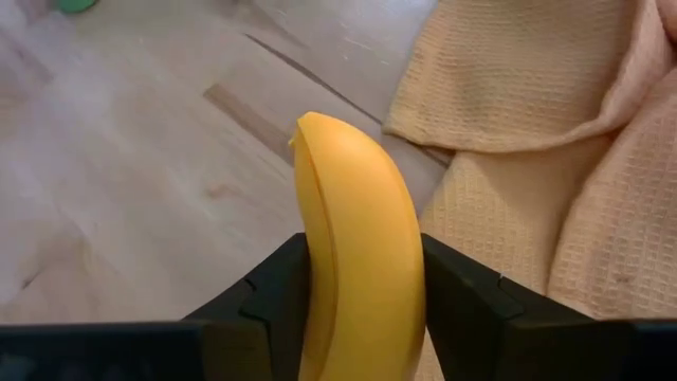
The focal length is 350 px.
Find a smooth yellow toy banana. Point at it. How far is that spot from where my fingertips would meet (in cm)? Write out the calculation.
Where the fingertips would meet: at (370, 250), depth: about 10.9 cm
Smooth yellow toy banana: at (365, 326), depth: about 7.9 cm
Ahead = object depth - fingertip depth = 7.9 - 10.9 = -3.0 cm
Right of the fingertips: about -0.4 cm
Down from the fingertips: about 1.3 cm
Total distance = sqrt(ahead^2 + right^2 + down^2) = sqrt((-3.0)^2 + (-0.4)^2 + 1.3^2) = 3.3 cm
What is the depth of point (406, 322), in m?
0.081
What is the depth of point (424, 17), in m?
0.193
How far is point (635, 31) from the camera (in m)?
0.128
